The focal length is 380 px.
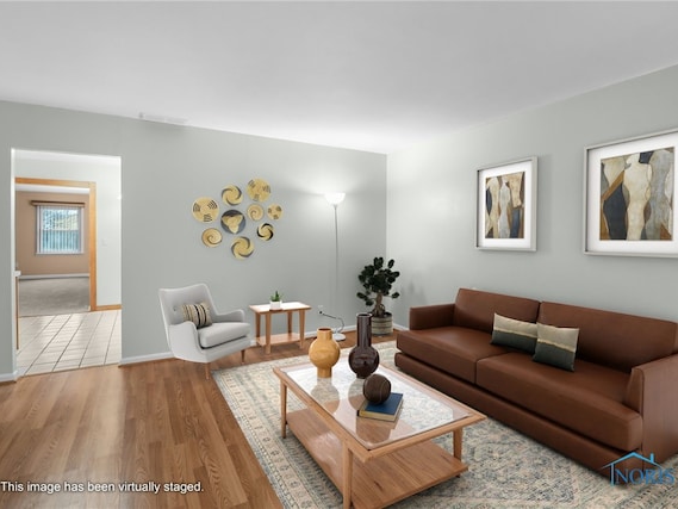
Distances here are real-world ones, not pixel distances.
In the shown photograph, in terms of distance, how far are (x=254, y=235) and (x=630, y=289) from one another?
383 centimetres

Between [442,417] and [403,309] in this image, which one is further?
[403,309]

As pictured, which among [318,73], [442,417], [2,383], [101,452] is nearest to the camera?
[442,417]

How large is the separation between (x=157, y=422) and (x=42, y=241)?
1070 cm

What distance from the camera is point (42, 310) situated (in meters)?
6.91

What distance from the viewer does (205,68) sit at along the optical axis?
2891 millimetres

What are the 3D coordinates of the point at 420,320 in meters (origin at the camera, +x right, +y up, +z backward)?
(0.82, -0.66, -3.76)

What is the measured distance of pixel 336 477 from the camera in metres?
2.02

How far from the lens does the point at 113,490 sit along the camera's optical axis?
2092 millimetres

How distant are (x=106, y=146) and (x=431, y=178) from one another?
3643 mm

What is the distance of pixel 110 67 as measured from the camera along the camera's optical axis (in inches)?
114

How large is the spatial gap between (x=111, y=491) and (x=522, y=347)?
2.87 m

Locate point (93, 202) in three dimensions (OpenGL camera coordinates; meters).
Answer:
(-4.29, 0.92, -6.86)

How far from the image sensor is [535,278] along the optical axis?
11.6 feet

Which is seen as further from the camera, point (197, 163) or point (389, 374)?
point (197, 163)

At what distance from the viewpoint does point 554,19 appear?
6.97 ft

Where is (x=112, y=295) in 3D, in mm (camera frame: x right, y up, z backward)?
(-4120, -742, -7131)

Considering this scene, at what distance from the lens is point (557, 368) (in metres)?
2.59

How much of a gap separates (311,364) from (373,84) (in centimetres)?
228

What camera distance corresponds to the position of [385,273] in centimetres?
515

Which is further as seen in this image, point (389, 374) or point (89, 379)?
point (89, 379)

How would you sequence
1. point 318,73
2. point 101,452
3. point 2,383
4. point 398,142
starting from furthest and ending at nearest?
point 398,142 → point 2,383 → point 318,73 → point 101,452

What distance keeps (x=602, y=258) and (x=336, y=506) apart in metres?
2.70
